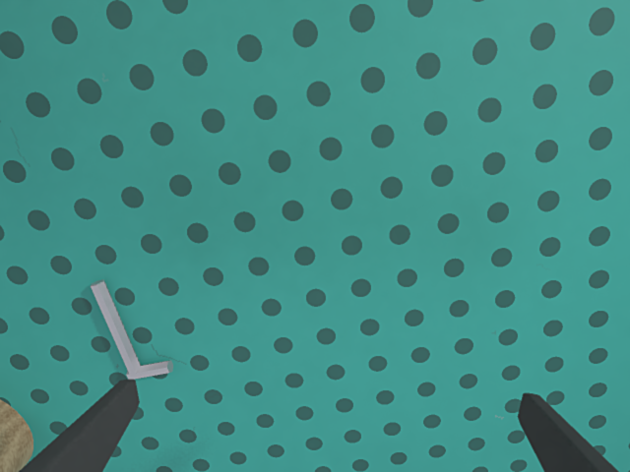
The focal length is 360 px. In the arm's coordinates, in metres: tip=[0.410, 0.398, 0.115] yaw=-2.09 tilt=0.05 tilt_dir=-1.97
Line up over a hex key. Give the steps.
Hex key: pixel (124, 338)
Where the gripper would land: (319, 279)
Offset right in the picture ≈ -0.086 m
Offset up in the picture ≈ -0.027 m
Picture right, in the arm's axes = (cos(yaw), sin(yaw)) = (cos(-2.09), sin(-2.09)) = (-0.496, -0.868)
Picture up, in the arm's axes = (-sin(yaw), cos(yaw)) = (0.868, -0.496)
Move = offset right × picture right + offset up × picture up = -0.086 × (-0.496, -0.868) + (-0.027) × (0.868, -0.496) = (0.019, 0.088) m
New position = tip + move = (0.410, 0.398) + (0.019, 0.088) = (0.429, 0.486) m
Length of the move = √(0.019² + 0.088²) = 0.090 m
Lined up before the move (within 0.02 m)? 0.090 ≥ 0.02, so no
